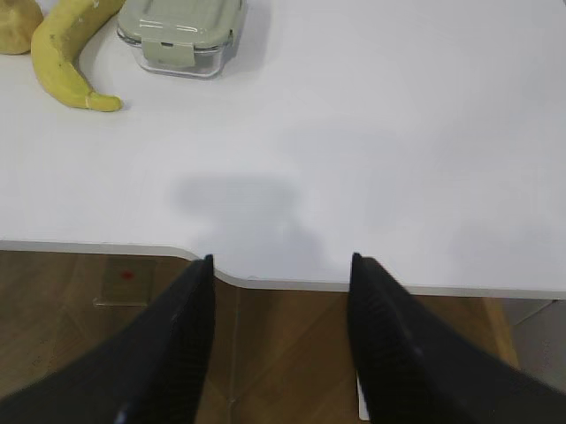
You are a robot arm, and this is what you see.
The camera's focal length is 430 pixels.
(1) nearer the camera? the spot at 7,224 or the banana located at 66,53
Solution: spot at 7,224
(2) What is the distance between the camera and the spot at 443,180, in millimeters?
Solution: 391
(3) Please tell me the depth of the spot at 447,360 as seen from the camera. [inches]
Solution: 2.8
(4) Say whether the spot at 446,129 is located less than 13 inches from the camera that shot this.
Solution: No
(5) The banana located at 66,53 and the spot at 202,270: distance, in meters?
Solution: 0.374
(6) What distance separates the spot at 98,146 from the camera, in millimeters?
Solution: 378
